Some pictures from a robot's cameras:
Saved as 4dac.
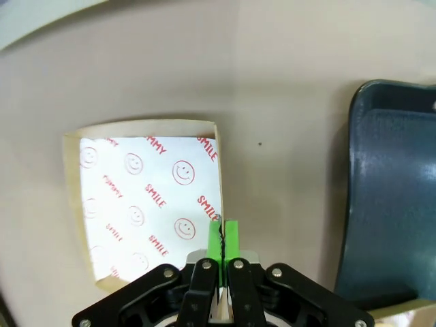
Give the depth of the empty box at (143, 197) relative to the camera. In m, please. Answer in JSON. {"result_m": 0.193}
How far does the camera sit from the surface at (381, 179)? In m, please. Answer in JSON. {"result_m": 0.174}
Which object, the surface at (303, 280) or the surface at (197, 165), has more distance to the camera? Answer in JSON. {"result": "surface at (197, 165)"}
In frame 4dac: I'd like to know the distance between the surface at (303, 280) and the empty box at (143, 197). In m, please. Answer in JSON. {"result_m": 0.144}
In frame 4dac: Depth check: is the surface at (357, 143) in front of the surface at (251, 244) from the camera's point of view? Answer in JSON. {"result": true}
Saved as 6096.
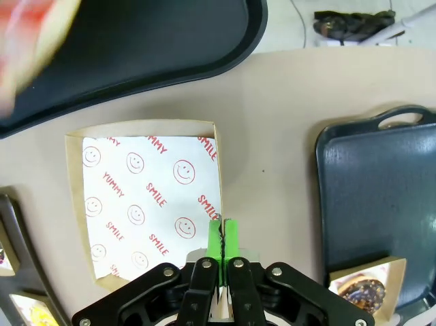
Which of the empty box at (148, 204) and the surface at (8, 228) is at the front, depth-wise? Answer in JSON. {"result": "empty box at (148, 204)"}
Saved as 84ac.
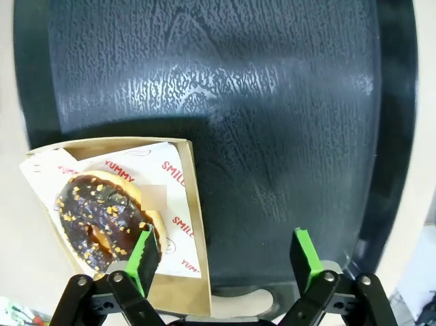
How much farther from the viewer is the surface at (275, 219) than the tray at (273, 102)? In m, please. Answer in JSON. {"result_m": 0.037}
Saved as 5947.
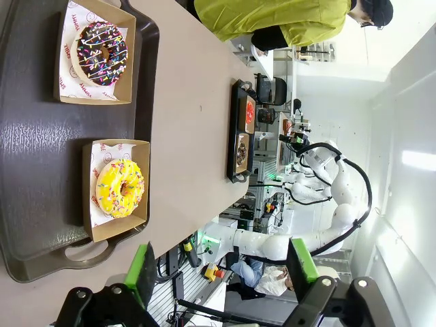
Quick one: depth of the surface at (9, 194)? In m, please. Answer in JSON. {"result_m": 0.214}
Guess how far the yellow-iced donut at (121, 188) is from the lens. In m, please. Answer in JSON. {"result_m": 0.368}
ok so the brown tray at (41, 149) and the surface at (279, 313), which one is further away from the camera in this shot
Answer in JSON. {"result": "surface at (279, 313)"}
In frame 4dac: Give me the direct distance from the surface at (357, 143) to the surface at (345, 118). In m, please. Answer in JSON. {"result_m": 0.022}
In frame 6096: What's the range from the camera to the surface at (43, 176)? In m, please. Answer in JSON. {"result_m": 0.329}
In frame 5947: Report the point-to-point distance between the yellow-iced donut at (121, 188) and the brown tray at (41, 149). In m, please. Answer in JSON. {"result_m": 0.145}
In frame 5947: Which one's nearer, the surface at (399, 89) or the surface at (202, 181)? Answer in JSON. {"result": "surface at (202, 181)"}
